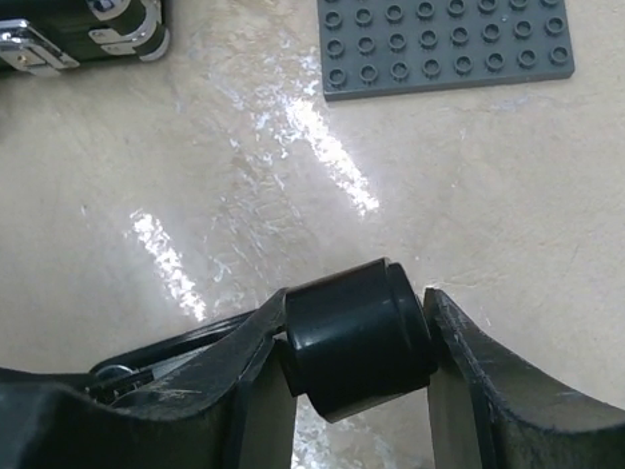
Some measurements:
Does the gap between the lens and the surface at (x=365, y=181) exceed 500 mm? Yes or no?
no
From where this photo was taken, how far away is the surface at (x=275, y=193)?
274 mm
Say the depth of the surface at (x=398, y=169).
265 mm
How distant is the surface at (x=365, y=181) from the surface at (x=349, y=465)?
139 mm
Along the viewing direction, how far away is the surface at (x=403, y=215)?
261 mm
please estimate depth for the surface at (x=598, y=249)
242 mm
